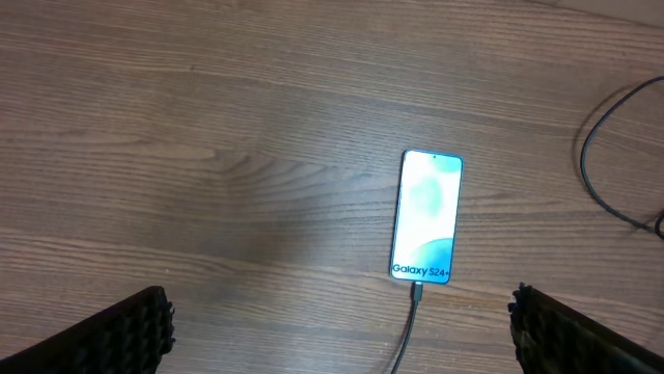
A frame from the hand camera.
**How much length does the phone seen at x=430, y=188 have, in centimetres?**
Around 15.5 centimetres.

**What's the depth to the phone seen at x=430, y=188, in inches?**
Around 16.2 inches.

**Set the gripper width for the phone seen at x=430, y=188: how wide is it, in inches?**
Around 3.0 inches.

